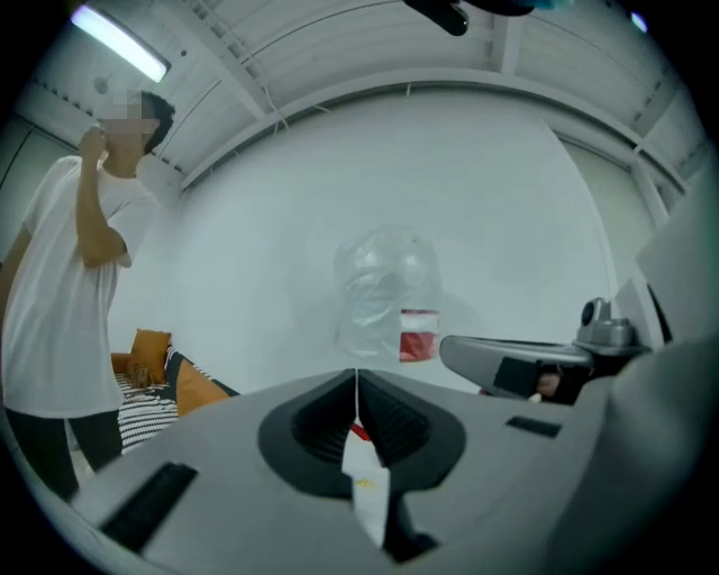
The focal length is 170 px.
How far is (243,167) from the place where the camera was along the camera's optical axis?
1.141 metres

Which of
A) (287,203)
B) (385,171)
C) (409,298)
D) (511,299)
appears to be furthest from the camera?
(287,203)

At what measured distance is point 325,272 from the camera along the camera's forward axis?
0.700m

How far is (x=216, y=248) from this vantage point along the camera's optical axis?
100.9 centimetres

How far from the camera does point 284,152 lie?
986mm

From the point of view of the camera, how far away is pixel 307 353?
2.157 ft

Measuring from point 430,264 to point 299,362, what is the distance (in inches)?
24.73

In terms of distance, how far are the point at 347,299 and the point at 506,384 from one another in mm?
303

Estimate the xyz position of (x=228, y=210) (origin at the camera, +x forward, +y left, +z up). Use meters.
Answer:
(1.052, 1.007, 0.600)

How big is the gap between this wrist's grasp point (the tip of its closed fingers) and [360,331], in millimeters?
216

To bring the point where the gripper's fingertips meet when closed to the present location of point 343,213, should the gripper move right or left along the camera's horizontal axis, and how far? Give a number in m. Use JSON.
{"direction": "left", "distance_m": 0.080}

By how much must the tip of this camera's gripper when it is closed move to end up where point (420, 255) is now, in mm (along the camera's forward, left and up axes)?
(236, -123, 123)

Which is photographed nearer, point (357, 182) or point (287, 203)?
point (357, 182)

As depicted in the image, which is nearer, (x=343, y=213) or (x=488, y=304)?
(x=488, y=304)

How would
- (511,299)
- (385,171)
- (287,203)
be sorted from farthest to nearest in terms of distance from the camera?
(287,203) → (385,171) → (511,299)

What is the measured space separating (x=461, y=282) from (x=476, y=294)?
0.229 ft

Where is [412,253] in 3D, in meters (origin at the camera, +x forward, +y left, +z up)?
(0.337, -0.111, 0.072)

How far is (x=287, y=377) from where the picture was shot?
664 mm

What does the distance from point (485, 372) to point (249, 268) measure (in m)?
1.035

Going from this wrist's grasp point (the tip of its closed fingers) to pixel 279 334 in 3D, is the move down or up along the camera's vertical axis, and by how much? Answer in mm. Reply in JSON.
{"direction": "down", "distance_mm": 156}

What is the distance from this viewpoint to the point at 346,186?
0.753 m

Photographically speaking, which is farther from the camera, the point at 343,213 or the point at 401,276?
the point at 343,213

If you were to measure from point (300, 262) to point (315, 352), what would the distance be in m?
0.401

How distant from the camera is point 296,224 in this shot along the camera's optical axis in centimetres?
80.0

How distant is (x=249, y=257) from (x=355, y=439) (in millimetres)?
1009

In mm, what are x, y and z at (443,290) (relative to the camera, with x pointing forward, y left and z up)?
(552, -292, -8)

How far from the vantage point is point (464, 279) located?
538mm
